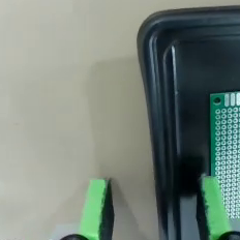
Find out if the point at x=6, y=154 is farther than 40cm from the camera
no

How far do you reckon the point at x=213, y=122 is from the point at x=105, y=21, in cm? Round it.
6cm

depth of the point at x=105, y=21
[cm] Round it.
14cm

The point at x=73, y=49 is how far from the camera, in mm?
143mm

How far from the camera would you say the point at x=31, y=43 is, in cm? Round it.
14cm

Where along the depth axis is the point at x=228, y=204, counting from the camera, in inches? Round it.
7in

